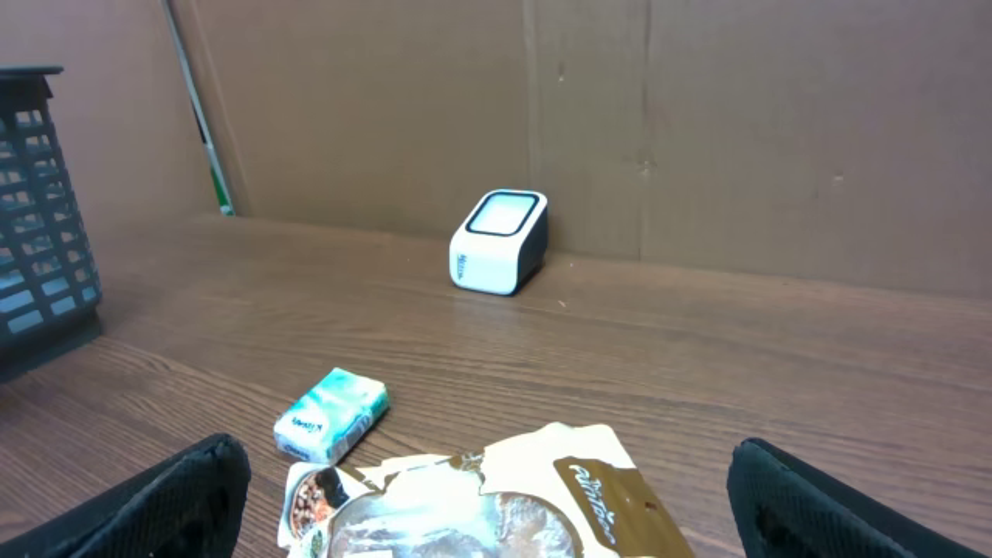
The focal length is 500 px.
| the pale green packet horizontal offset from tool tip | 12 cm left |
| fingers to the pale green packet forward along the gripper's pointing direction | 21 cm |
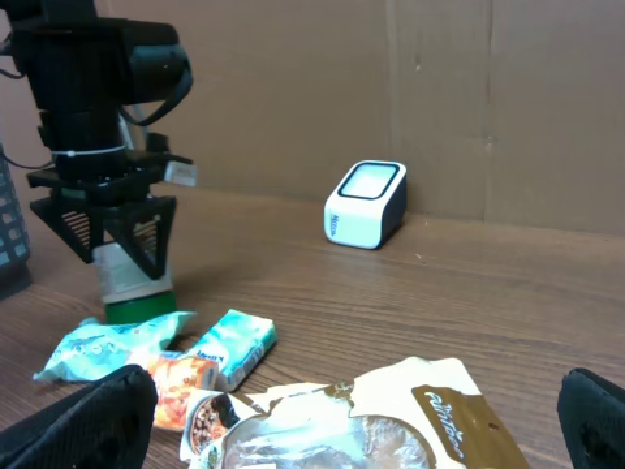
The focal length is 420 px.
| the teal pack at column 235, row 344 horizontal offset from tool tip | 11 cm left |
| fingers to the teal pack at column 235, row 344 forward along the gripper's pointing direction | 22 cm |
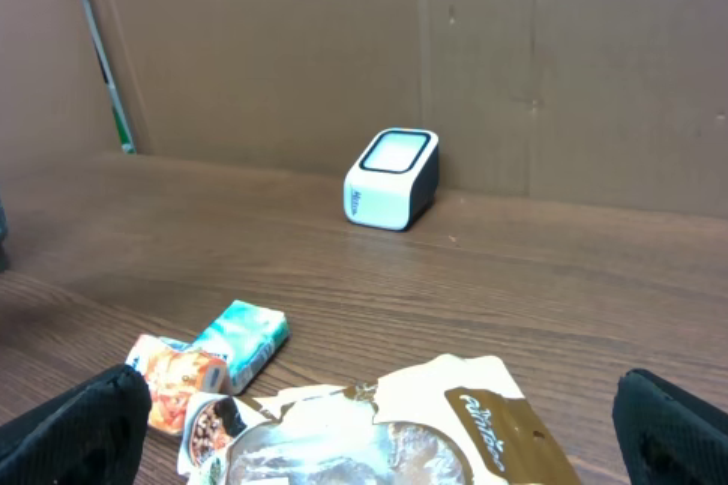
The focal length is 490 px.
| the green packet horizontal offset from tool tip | 11 cm left |
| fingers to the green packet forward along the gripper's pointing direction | 23 cm |
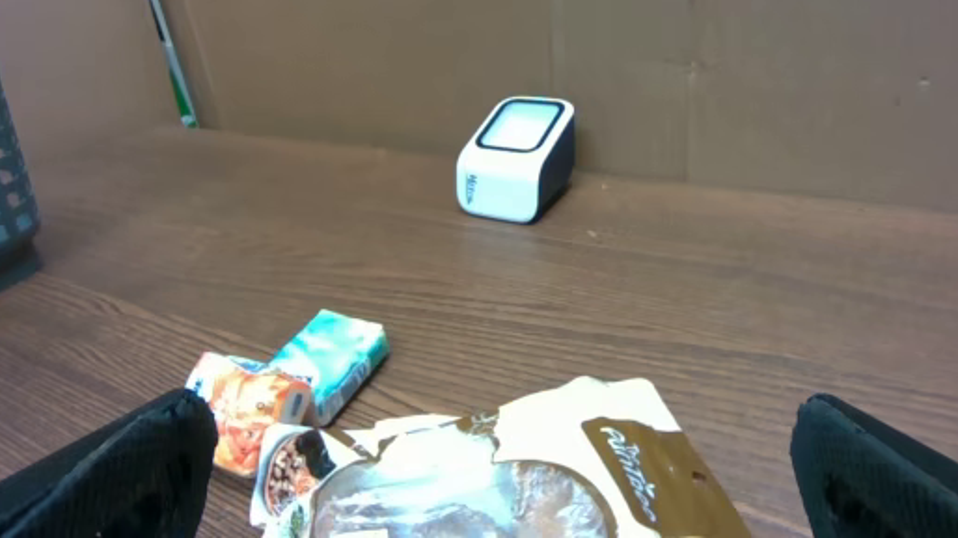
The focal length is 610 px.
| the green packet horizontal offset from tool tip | 11 cm left |
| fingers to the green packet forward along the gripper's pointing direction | 23 cm |
